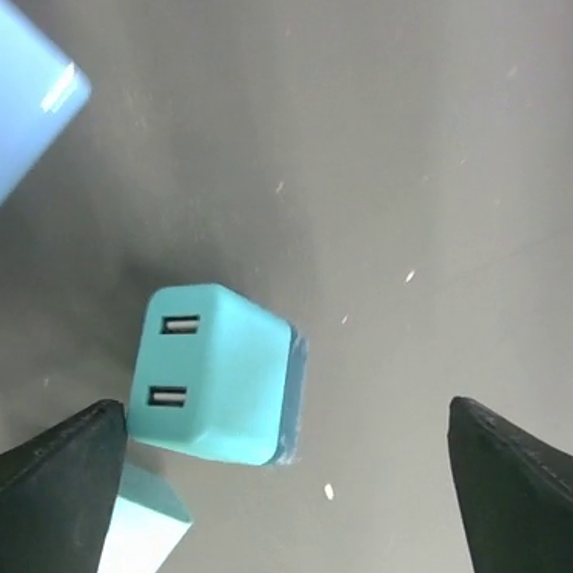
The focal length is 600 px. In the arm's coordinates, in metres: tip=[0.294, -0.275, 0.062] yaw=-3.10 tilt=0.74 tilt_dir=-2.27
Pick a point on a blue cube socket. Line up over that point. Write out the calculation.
Blue cube socket: at (219, 362)
Spot straight below the gripper: (274, 406)
Gap right in the image ≈ -0.014 m
Gap up in the image ≈ 0.015 m
Image right, in the arm's axes = (cos(yaw), sin(yaw)) = (cos(-3.10), sin(-3.10)) = (-0.999, -0.042)
Image up, in the arm's axes = (-sin(yaw), cos(yaw)) = (0.042, -0.999)
Move = gap right × image right + gap up × image up = -0.014 × (-0.999, -0.042) + 0.015 × (0.042, -0.999) = (0.015, -0.014) m
Goal = tip + move = (0.294, -0.275) + (0.015, -0.014) = (0.309, -0.289) m
Distance to move = √(0.015² + (-0.014)²) = 0.021 m
Already lined up (within 0.02 m)? 0.021 ≥ 0.02, so no
